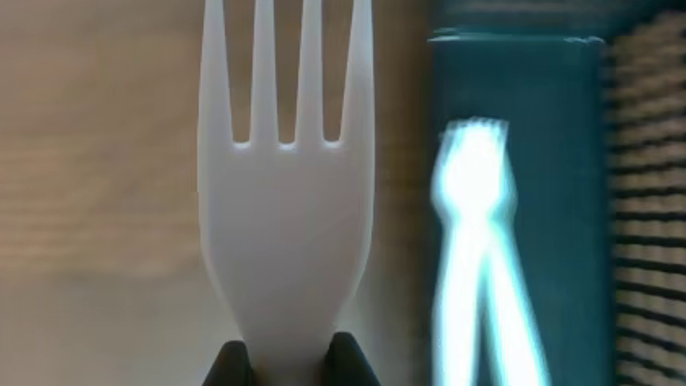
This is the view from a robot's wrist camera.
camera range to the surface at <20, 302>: 30.4 cm
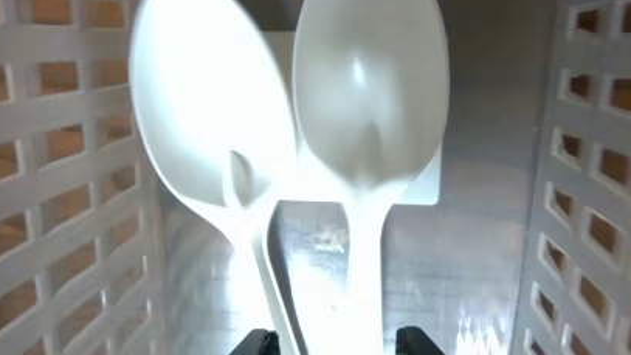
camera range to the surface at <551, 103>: 12.4 cm
